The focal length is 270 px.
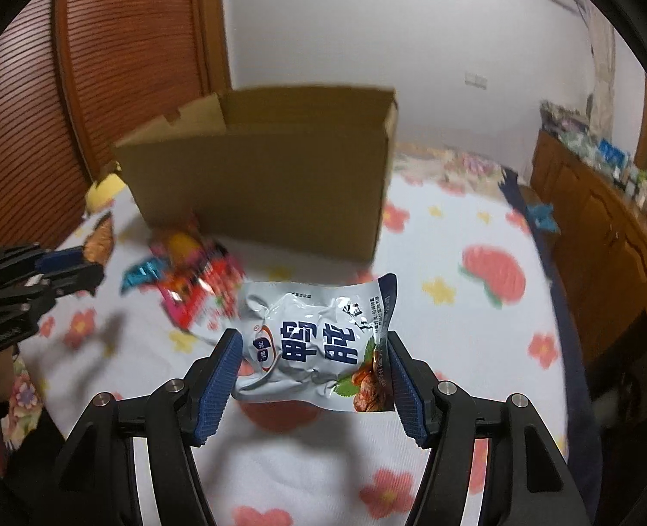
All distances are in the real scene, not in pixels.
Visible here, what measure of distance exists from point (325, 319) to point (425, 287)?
0.448 ft

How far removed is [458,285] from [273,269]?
6.73 inches

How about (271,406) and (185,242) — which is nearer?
(271,406)

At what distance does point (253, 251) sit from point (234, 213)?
0.042m

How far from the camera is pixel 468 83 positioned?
1.354 metres

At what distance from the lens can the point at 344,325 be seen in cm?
11.7

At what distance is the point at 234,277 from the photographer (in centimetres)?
22.3

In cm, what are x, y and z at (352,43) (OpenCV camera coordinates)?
(23.1, -155.6, 141.0)

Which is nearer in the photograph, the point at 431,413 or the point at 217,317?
the point at 431,413

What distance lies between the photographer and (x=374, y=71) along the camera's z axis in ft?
5.026

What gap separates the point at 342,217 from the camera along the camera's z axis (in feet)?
0.689

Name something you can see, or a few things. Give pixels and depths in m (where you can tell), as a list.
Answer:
- bed cover (468, 324): 0.191 m
- wooden slatted door (114, 65)

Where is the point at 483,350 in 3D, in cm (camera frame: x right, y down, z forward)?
(12.6, 6.7, 17.3)

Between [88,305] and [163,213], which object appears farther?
[163,213]

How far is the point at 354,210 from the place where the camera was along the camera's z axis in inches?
7.95

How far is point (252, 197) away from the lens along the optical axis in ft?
0.722

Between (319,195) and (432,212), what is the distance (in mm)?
167

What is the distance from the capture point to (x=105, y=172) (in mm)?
516
